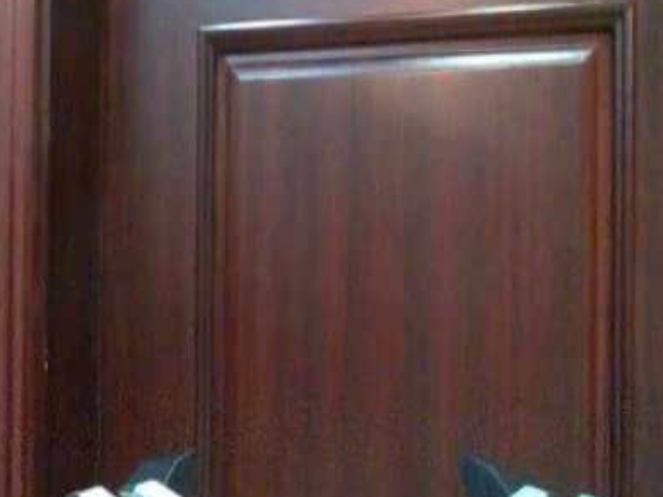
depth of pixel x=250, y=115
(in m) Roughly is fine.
0.62 metres
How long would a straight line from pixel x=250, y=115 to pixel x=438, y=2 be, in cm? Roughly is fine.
22 centimetres
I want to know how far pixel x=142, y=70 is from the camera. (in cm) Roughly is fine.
64 centimetres
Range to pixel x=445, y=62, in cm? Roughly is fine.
61 centimetres
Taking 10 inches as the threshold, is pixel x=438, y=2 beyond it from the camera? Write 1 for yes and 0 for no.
1
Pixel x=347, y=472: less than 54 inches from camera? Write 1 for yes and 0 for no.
1
